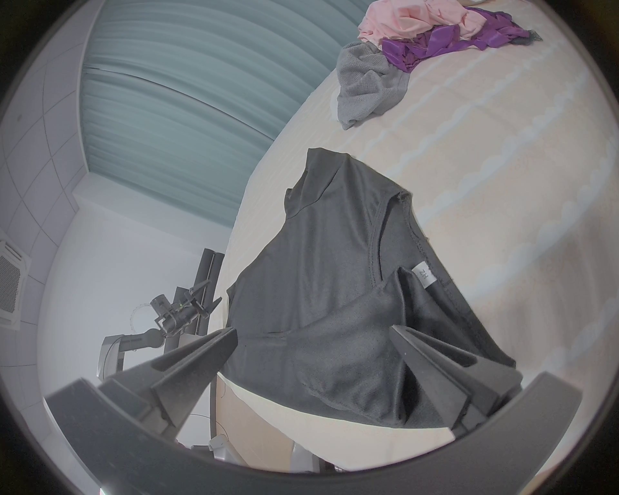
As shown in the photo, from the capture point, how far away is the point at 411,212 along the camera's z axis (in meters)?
0.148

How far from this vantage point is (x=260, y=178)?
902 mm

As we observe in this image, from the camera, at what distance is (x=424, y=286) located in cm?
11.6

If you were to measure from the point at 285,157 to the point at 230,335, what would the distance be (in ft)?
2.162

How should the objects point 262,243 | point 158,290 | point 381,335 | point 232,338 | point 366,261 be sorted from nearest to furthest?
1. point 232,338
2. point 381,335
3. point 366,261
4. point 262,243
5. point 158,290

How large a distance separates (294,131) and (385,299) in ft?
2.659

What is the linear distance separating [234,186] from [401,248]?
2067mm

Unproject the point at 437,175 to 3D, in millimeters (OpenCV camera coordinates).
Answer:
(128, -72, 134)

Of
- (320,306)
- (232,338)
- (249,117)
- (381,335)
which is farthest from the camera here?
(249,117)

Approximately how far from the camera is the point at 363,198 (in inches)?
7.76

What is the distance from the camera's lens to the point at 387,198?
0.159 metres

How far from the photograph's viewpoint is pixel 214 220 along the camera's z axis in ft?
7.620

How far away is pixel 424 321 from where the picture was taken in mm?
104

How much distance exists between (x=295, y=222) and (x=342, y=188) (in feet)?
0.414

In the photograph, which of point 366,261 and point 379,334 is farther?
point 366,261

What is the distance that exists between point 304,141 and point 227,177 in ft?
5.152

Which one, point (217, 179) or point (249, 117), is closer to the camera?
point (249, 117)

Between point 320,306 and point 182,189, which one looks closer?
point 320,306

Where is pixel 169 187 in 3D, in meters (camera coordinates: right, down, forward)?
(-1.769, -0.762, 1.667)

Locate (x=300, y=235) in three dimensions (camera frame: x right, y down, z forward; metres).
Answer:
(-0.015, -0.022, 0.295)

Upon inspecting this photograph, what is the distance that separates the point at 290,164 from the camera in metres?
0.512

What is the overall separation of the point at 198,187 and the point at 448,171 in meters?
2.292

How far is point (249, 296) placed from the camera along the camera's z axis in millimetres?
408
